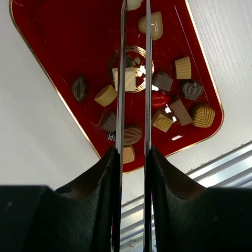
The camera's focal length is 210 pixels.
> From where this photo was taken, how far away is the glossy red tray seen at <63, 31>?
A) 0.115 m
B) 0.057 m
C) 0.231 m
C)
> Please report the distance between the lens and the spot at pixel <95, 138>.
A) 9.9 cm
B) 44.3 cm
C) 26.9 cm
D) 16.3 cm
C)
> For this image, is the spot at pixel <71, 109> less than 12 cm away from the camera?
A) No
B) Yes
A)
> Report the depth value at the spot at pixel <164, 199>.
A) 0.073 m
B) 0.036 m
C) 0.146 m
A)
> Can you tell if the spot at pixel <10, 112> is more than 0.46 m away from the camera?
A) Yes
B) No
B)
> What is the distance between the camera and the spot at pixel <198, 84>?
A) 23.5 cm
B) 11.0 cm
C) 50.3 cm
A)
